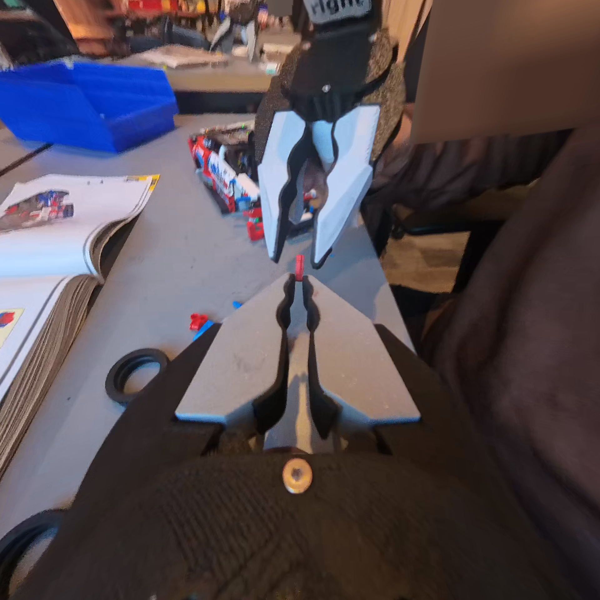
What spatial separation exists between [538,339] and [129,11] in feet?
17.48

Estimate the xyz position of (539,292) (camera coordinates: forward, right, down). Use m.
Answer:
(0.163, 0.155, -0.005)

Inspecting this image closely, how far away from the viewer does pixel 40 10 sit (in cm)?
66.2

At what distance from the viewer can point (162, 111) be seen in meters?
0.54

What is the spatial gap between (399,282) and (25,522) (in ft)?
4.14

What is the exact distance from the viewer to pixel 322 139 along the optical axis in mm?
187

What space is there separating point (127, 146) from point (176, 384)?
623 millimetres

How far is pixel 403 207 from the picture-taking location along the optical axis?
0.38 metres

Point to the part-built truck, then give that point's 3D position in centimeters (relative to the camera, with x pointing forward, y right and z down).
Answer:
(224, 175), at (33.4, -10.1, -16.5)

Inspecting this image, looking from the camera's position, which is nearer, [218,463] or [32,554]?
[218,463]

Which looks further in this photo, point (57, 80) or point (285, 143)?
point (57, 80)

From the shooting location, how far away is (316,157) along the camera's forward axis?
0.21 meters

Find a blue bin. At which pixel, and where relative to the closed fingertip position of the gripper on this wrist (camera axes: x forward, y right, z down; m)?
[81, 103], offset (0.274, -0.369, -0.317)

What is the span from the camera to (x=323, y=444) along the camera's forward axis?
0.546ft

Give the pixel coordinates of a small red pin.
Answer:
(299, 267)

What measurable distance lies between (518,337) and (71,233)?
397 millimetres

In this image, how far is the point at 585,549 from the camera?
12.4cm

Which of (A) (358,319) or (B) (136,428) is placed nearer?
(B) (136,428)

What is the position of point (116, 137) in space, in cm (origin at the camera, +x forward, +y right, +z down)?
(47.1, -34.3, -30.5)

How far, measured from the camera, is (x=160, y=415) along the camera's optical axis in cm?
6.4
